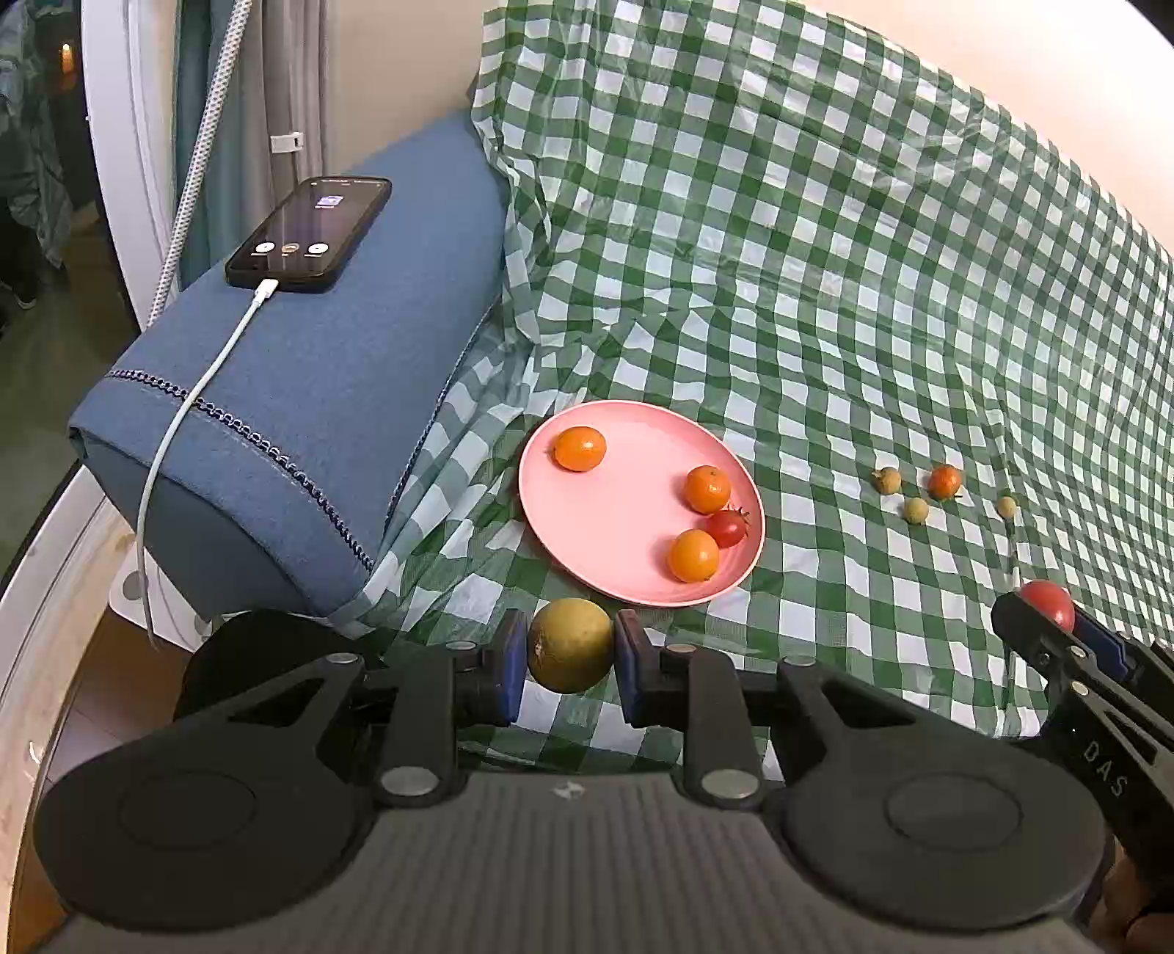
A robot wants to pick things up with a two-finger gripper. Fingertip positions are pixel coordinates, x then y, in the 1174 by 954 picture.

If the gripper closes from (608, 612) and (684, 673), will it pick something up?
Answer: No

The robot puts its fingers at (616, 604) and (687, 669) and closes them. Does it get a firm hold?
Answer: No

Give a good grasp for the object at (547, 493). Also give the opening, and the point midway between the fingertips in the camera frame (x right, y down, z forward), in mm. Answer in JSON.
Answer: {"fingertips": [[666, 536], [678, 613]], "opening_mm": 65, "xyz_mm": [72, 60, 387]}

